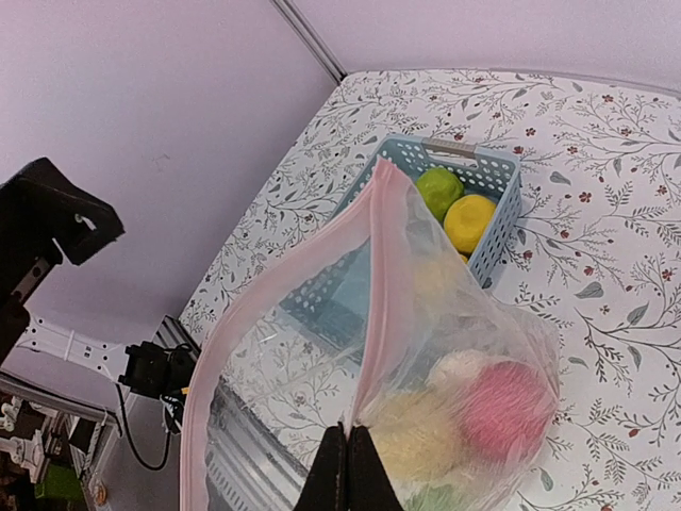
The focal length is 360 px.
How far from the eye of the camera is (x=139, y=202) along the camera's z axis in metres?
0.64

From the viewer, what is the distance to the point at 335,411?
1.421ft

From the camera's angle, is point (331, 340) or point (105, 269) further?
point (105, 269)

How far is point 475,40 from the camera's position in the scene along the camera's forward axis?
0.55m

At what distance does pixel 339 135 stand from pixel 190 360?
52.2 cm

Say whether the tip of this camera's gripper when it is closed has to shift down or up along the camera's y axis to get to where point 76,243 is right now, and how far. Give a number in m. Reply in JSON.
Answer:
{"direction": "up", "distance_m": 0.058}

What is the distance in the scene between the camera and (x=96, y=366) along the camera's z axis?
44.0 cm

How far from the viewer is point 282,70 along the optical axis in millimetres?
776

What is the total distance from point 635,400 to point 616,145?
32.6cm

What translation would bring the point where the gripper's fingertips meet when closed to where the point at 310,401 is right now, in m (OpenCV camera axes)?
(-0.045, 0.147, 0.366)

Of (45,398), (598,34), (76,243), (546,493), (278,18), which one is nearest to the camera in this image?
(76,243)

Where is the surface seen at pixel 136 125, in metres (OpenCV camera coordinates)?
(-0.395, -0.247, 0.591)

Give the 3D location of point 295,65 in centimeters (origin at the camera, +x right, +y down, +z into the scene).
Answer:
(-11.4, -45.5, 79.4)

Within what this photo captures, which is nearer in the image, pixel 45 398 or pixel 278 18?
pixel 45 398

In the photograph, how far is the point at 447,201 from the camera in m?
0.44

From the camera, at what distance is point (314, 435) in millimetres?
429

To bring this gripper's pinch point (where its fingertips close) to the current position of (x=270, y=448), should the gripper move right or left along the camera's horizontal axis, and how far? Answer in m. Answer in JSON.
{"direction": "left", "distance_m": 0.102}

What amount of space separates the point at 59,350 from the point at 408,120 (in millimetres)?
689

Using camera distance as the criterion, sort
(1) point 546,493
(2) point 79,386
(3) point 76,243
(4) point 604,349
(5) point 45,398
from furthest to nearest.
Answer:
(2) point 79,386
(5) point 45,398
(4) point 604,349
(1) point 546,493
(3) point 76,243

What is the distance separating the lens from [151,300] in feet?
2.32

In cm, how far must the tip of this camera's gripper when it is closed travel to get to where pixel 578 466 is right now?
32.0

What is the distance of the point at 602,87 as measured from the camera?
1.391ft

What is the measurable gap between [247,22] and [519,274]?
0.74m

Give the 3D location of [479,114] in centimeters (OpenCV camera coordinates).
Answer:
(22.4, -22.8, 53.6)

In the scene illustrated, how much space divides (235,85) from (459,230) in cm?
58.8

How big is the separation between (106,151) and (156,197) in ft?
0.47
